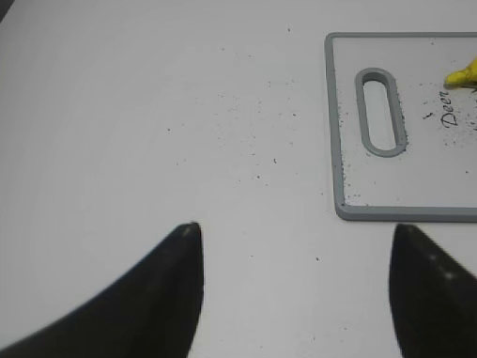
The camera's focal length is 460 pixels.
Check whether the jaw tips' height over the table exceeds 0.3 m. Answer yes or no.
no
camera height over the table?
around 0.336 m
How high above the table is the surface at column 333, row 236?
around 0.000 m
